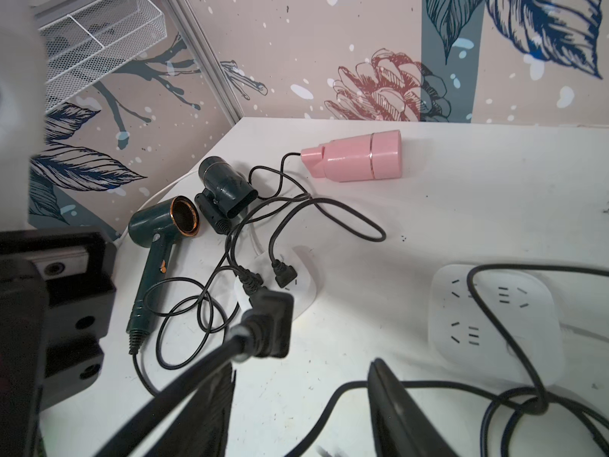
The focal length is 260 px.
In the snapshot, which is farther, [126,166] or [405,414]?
[126,166]

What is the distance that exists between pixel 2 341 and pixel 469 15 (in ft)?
1.779

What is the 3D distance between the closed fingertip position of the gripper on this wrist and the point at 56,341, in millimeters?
100

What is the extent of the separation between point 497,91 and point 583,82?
95mm

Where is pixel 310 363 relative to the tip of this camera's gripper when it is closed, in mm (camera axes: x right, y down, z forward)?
(8, 94, 200)

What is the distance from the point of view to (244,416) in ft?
0.937

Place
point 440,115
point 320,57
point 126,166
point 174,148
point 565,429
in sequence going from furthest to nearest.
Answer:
point 174,148
point 126,166
point 320,57
point 440,115
point 565,429

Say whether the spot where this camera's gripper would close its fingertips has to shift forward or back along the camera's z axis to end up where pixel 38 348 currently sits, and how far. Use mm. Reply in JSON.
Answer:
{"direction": "back", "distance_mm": 26}

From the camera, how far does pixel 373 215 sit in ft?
1.277

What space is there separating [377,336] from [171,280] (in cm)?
33.5

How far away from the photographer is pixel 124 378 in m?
0.365

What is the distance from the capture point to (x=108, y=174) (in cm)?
60.1

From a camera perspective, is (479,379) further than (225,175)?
No

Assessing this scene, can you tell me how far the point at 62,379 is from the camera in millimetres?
103

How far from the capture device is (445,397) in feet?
0.789

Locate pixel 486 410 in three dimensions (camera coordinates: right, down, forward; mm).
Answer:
(153, 143, 220)

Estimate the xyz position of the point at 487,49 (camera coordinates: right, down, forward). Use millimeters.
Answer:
(275, -251, 388)

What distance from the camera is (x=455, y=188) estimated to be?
0.369 meters

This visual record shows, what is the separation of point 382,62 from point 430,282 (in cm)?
39.1

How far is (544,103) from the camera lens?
0.392 meters

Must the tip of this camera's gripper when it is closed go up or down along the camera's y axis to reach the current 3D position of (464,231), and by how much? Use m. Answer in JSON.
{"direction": "up", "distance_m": 0.046}

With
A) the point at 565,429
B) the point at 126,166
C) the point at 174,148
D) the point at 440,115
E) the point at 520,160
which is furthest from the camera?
the point at 174,148

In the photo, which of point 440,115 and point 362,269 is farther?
point 440,115

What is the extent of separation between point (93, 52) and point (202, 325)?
519mm

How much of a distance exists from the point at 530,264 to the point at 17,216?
0.393 metres

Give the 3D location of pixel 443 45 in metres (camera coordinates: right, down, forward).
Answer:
(0.223, -0.274, 0.412)

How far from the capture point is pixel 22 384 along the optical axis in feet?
0.210
